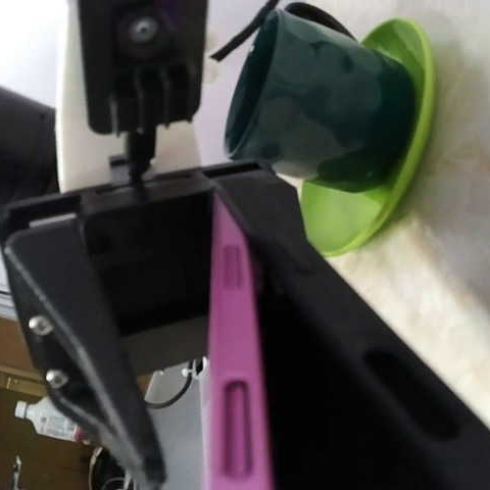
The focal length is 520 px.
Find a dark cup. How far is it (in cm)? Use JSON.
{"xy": [322, 112], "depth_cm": 25.2}
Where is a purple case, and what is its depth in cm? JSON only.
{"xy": [238, 449], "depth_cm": 6.0}
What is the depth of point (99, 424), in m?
0.135
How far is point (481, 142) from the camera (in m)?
0.215
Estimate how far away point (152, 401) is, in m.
0.830
